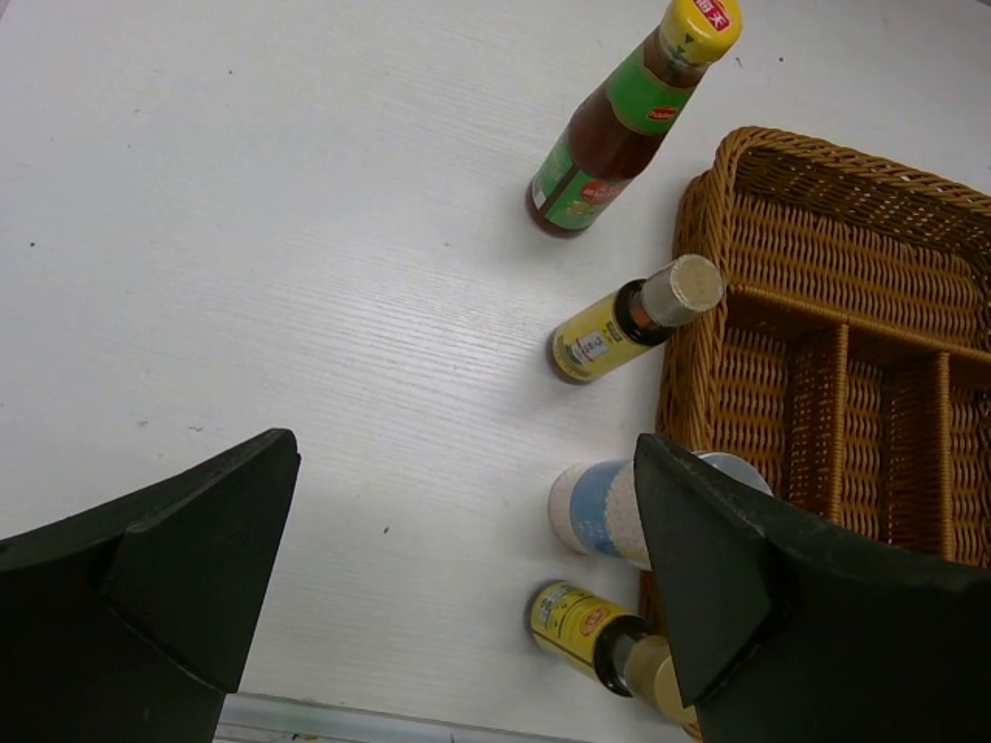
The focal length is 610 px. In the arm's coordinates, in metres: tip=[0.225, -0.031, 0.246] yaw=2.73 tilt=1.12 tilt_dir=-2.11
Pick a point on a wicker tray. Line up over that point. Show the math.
Wicker tray: at (838, 370)
Where the gripper would land: (377, 486)
Gap right in the image ≈ 0.292 m
Gap up in the image ≈ 0.075 m
Image right, in the arm's axes = (cos(yaw), sin(yaw)) = (cos(2.73), sin(2.73)) = (-0.916, 0.400)
Image up, in the arm's axes = (-sin(yaw), cos(yaw)) = (-0.400, -0.916)
Move = gap right · image right + gap up · image up = 0.292 · (-0.916, 0.400) + 0.075 · (-0.400, -0.916) = (-0.297, 0.048) m
Goal = tip + move = (0.225, -0.031) + (-0.297, 0.048) = (-0.072, 0.017) m
Length of the move = √((-0.297)² + 0.048²) = 0.301 m
Already lined up (within 0.02 m)? 0.301 ≥ 0.02, so no
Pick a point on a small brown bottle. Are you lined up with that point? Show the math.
Small brown bottle: at (635, 318)
Where the gripper would land: (377, 486)
Gap right in the image ≈ 0.116 m
Gap up in the image ≈ 0.080 m
Image right, in the arm's axes = (cos(yaw), sin(yaw)) = (cos(2.73), sin(2.73)) = (-0.916, 0.400)
Image up, in the arm's axes = (-sin(yaw), cos(yaw)) = (-0.400, -0.916)
Move = gap right · image right + gap up · image up = 0.116 · (-0.916, 0.400) + 0.080 · (-0.400, -0.916) = (-0.138, -0.027) m
Goal = tip + move = (0.225, -0.031) + (-0.138, -0.027) = (0.087, -0.058) m
Length of the move = √((-0.138)² + (-0.027)²) = 0.141 m
Lined up (within 0.02 m)? 0.141 ≥ 0.02, so no
